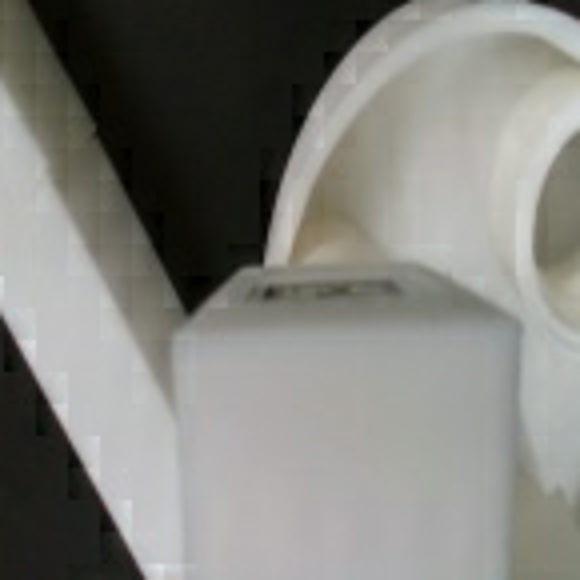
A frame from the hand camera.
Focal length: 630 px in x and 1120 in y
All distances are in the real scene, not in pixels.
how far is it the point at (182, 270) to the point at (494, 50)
approx 8.3 centimeters
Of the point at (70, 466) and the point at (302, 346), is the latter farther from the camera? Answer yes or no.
No
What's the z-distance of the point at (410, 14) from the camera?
14.8 centimeters from the camera.
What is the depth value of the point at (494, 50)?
Maybe 14.7 centimeters.
